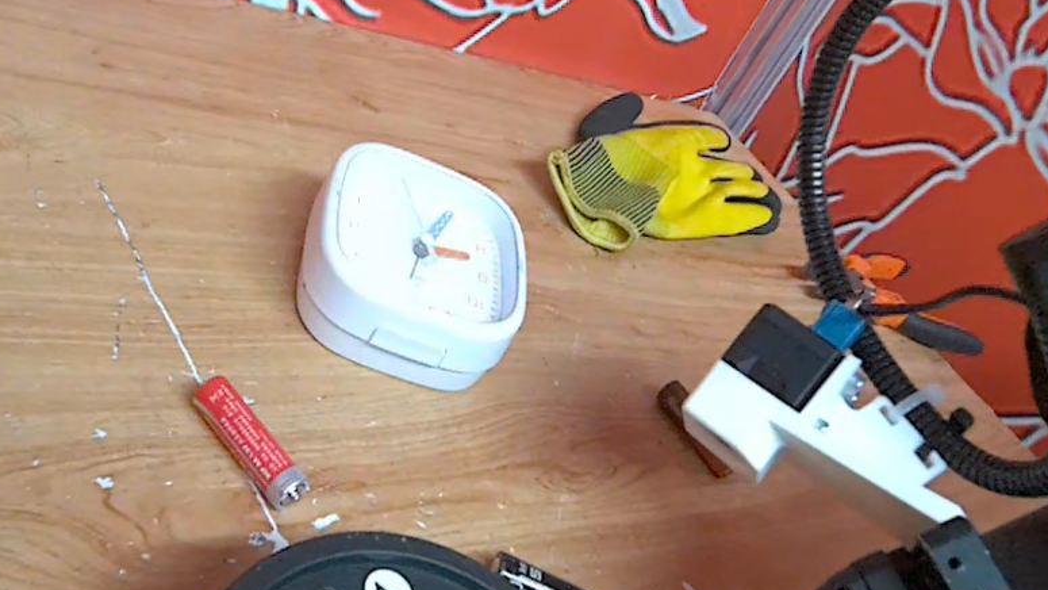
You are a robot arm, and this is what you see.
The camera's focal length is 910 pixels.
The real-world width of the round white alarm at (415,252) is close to 9.2 cm.
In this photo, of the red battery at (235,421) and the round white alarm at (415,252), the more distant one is the round white alarm.
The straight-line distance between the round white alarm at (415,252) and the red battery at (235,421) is 11.5 cm.
